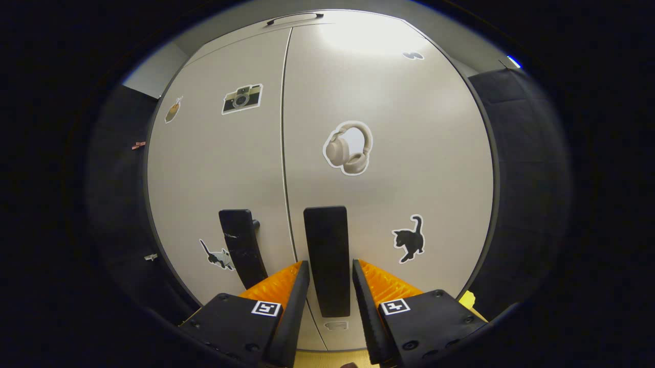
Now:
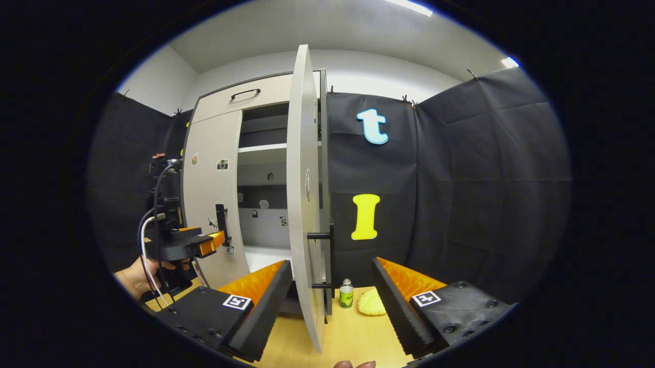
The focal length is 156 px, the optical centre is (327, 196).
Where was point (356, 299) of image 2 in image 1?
hidden
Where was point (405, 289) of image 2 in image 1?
on the gripper
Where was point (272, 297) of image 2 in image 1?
on the gripper
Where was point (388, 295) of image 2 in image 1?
on the gripper
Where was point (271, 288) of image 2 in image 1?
on the gripper
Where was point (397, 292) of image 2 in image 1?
on the gripper
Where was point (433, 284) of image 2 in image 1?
on the gripper
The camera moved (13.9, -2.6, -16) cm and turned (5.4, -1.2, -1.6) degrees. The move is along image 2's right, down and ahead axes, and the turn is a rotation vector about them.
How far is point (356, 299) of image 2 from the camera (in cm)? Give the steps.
In image 1: hidden, so can't triangulate
Depth by eye ~ 62.2 cm
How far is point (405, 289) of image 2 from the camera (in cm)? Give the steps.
In image 1: it moves with the camera, so can't triangulate
Depth by eye ~ 7.4 cm
